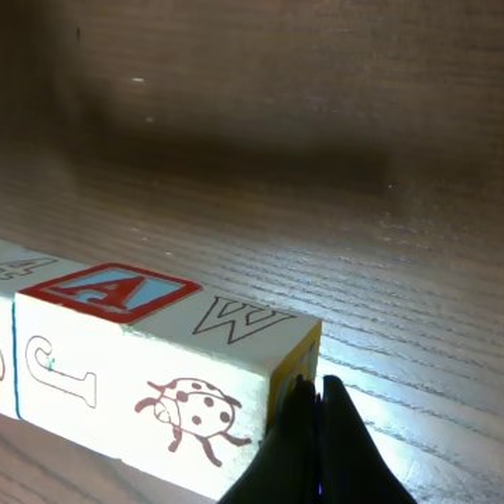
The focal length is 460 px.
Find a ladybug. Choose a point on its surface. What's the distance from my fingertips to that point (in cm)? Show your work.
Where the fingertips would meet: at (304, 417), depth: about 9.5 cm
Ladybug: at (192, 406), depth: about 8.5 cm
Forward = object depth - fingertip depth = 8.5 - 9.5 = -1.0 cm
Right of the fingertips: about -2.1 cm
Down from the fingertips: about -0.5 cm
Distance = sqrt(forward^2 + right^2 + down^2) = sqrt((-1.0)^2 + (-2.1)^2 + (-0.5)^2) = 2.4 cm
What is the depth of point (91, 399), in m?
0.093
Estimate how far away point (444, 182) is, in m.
0.163
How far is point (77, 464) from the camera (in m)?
0.226
